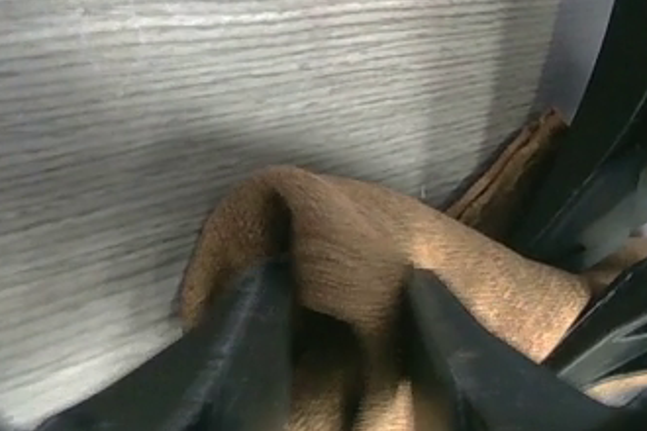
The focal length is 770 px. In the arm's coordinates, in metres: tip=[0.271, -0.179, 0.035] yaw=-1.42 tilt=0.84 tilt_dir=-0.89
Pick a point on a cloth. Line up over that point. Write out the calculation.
Cloth: at (351, 238)
Where the gripper would land: (343, 278)
Offset right in the image ≈ -0.001 m
Offset up in the image ≈ 0.011 m
Image right, in the arm's axes = (cos(yaw), sin(yaw)) = (cos(-1.42), sin(-1.42)) = (0.150, -0.989)
Image up, in the arm's axes = (-sin(yaw), cos(yaw)) = (0.989, 0.150)
Move = offset right × image right + offset up × image up = -0.001 × (0.150, -0.989) + 0.011 × (0.989, 0.150) = (0.011, 0.003) m
Target = tip + move = (0.271, -0.179) + (0.011, 0.003) = (0.282, -0.176) m
Distance to move = √(0.011² + 0.003²) = 0.011 m
Lined up to begin with (within 0.02 m)? 0.011 < 0.02, so yes
